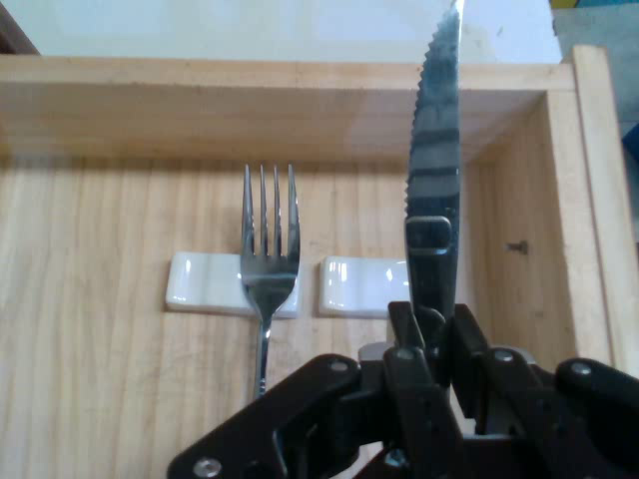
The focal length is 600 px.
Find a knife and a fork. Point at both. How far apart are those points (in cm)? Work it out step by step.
Knife: pixel (431, 225), depth ≈ 17.0 cm
Fork: pixel (270, 276), depth ≈ 32.6 cm
Gap in the image plane ≈ 6.4 cm
Depth gap = 32.6 − 17.0 = 15.6 cm
Total distance = √(gap in the image plane² + depth gap²) = √(6.4² + 15.6²) = 16.9 cm
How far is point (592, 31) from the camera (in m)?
1.056
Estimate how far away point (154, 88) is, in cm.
29.6
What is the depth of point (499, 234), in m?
0.350
